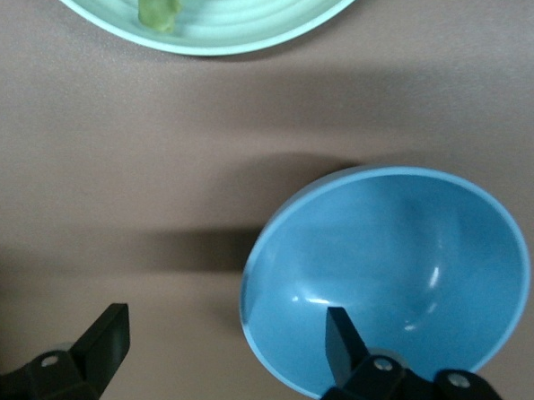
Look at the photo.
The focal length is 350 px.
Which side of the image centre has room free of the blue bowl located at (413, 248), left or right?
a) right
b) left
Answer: b) left
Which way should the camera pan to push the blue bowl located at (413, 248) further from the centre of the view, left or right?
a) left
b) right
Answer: a) left
